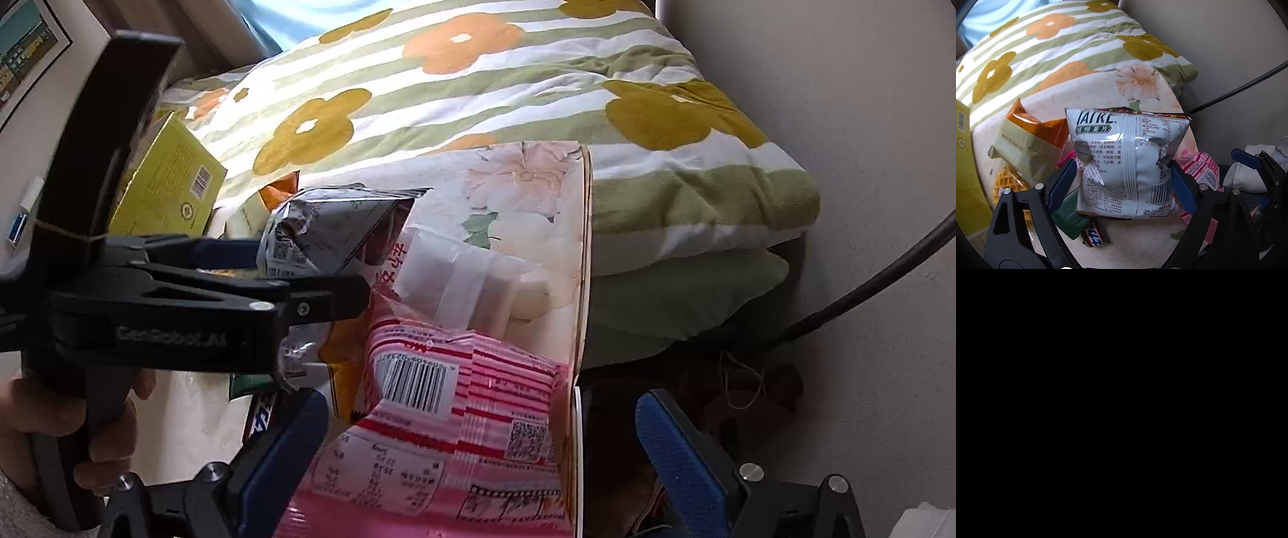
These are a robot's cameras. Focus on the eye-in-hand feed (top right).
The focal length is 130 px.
Question: How far does the spot at pixel (x=1153, y=45) sit from the spot at pixel (x=1170, y=104)?
Options: 39 centimetres | 24 centimetres | 64 centimetres
Answer: 39 centimetres

Question: Say the depth of the puffy white chip bag located at (x=1128, y=163).
Options: 8 centimetres | 13 centimetres
Answer: 8 centimetres

Question: How far from the camera would you say the spot at pixel (x=1123, y=209) is?
Options: 6 centimetres | 9 centimetres | 3 centimetres | 2 centimetres
Answer: 9 centimetres

Question: What's the distance from my viewpoint to the spot at pixel (x=1101, y=111)?
Options: 2 centimetres | 5 centimetres | 10 centimetres
Answer: 10 centimetres

